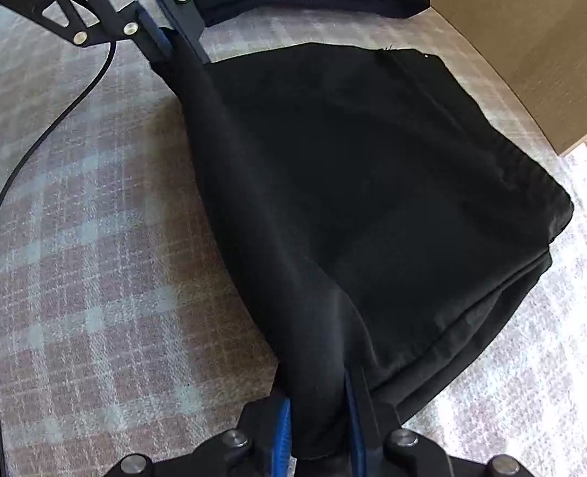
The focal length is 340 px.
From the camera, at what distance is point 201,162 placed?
15.2cm

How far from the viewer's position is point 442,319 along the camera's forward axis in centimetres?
12.8

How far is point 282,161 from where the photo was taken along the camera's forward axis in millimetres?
172

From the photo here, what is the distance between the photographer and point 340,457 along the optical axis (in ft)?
0.329

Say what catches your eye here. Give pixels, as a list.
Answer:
- wooden board (563, 20)

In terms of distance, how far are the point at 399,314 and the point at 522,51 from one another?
1.166 feet

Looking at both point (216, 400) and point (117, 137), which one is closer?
point (216, 400)

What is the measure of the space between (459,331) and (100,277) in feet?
0.597

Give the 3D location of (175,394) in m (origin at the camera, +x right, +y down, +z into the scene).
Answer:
(-0.059, 0.073, 0.144)

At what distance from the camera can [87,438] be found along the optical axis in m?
0.126

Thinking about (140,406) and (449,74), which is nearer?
(140,406)

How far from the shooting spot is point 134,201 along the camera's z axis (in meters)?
0.183

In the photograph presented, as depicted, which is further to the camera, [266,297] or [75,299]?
[75,299]

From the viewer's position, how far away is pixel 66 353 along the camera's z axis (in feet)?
0.469

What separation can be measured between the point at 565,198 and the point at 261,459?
222 mm

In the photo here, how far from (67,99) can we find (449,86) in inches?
11.76

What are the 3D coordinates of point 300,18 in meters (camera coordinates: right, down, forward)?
(0.002, -0.220, 0.284)

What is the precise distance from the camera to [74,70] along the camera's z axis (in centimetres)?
22.7
